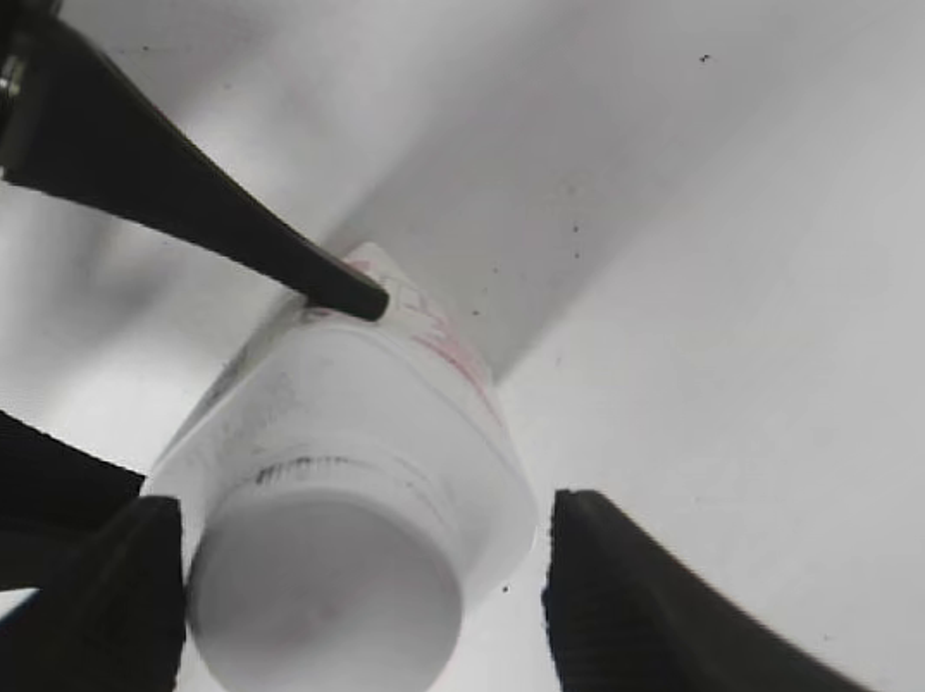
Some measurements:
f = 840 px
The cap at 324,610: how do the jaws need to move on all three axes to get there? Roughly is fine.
1 centimetre left, 0 centimetres down, 1 centimetre back
